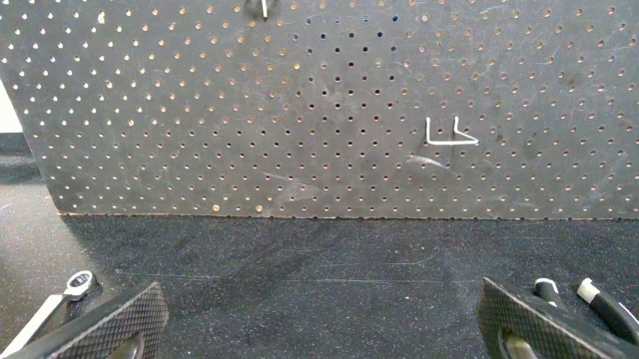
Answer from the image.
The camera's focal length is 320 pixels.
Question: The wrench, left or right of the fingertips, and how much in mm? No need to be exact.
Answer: left by 232

